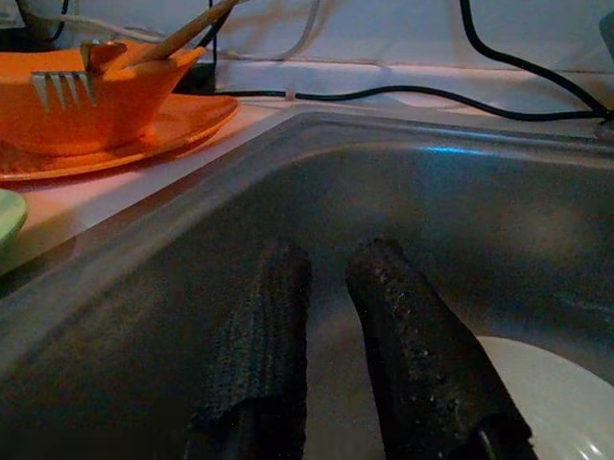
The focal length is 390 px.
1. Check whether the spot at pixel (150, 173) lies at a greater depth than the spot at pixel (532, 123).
no
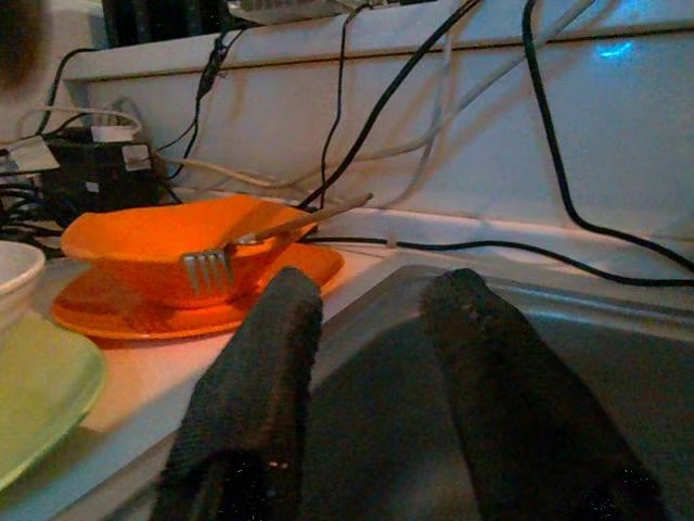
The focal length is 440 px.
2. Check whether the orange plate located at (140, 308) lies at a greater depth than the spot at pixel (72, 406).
yes
